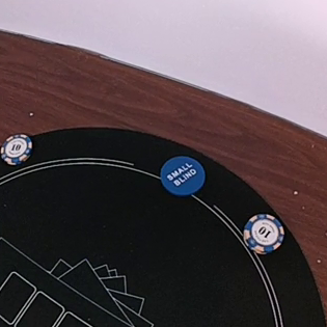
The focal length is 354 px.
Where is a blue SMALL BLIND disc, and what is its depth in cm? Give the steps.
Location: (182, 175)
Edge pixels: (160, 175), (204, 175)
Size in the image = 204 - 160 = 44 px
Real size ≈ 4.8 cm
Depth = focal length × real size / size in the image = 354 × 4.8 / 44 = 38.6 cm
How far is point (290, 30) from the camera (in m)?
0.346
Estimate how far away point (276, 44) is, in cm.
36.6
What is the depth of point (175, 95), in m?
0.449
